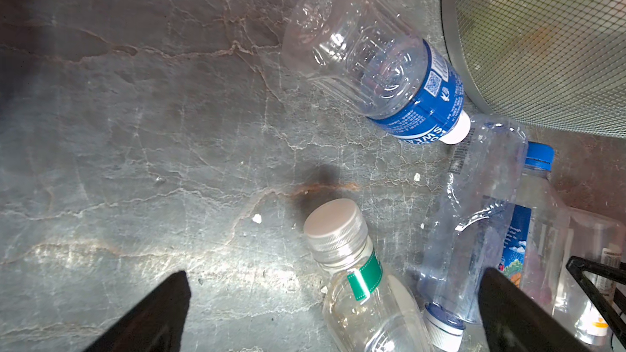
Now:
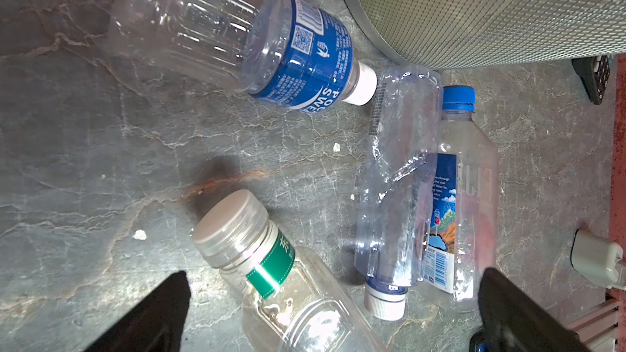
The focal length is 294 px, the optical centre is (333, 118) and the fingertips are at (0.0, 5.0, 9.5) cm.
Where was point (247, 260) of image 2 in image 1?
[350, 263]
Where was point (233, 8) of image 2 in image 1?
[392, 52]
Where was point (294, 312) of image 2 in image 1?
[379, 319]
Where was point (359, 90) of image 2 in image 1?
[454, 132]
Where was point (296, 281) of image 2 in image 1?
[383, 292]
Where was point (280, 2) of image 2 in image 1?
[421, 49]
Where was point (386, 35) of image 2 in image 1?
[481, 84]
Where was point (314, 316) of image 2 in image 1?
[393, 327]
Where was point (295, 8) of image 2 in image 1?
[430, 56]
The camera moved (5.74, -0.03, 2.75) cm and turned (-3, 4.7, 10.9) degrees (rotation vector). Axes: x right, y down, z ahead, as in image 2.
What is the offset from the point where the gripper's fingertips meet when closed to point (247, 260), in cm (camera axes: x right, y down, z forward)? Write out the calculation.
Match in image 1: (350, 263)
Lens distortion: small
Without the rotation = (350, 263) rotated by (3, -4.7, -10.9) degrees = (351, 240)
Parallax in x = 351 - 247 = 104 px
Pixels from centre = 351 - 333 = 18 px
Depth = (focal length * move right - pixels from centre * move ahead) / parallax = (294 * 5.74 - 18 * 2.75) / 104 = (1687.56 - 49.5) / 104 = 1638.06 / 104 = 15.8 cm
Right of the camera ~ -4.7 cm
Down from the camera ~ 7.2 cm
Offset = (right, down, depth) - fingertips = (-4.7, 7.2, 15.8) - (0.0, 5.0, 9.5) = (-4.7, 2.2, 6.3) cm
Is that point where the fingertips would close? no
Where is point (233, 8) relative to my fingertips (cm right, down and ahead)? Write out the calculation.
Match in image 1: (392, 52)
Lens distortion: small
Without the rotation = (392, 52) rotated by (3, -4.7, -10.9) degrees = (353, 29)
Parallax in x = 353 - 233 = 120 px
Pixels from centre = 353 - 333 = 20 px
Depth = (focal length * move right - pixels from centre * move ahead) / parallax = (294 * 5.74 - 20 * 2.75) / 120 = (1687.56 - 55) / 120 = 1632.56 / 120 = 13.6 cm
Right of the camera ~ -4.7 cm
Down from the camera ~ -4.8 cm
Offset = (right, down, depth) - fingertips = (-4.7, -4.8, 13.6) - (0.0, 5.0, 9.5) = (-4.7, -9.8, 4.1) cm
Is that point where the fingertips would close? no
